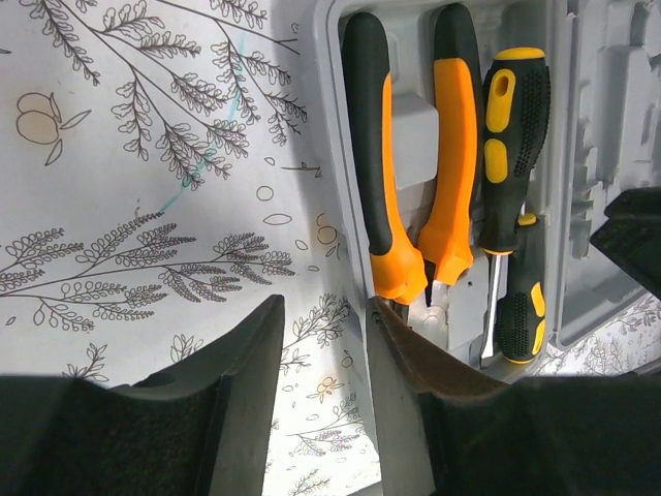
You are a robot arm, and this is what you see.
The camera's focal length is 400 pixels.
[request] I'm trying to figure out if point (563, 329) or point (247, 453) is closer to the camera. Which?
[reply] point (247, 453)
[request] I'm trying to figure out if point (145, 243) or point (482, 344) is closer to the camera. Which?
[reply] point (145, 243)
[request] I'm trying to figure out if point (341, 185) or point (428, 97) is closer to the camera. Which?
[reply] point (341, 185)
[request] I want to know how far point (229, 258) is from the camera.
[reply] 14.7 cm
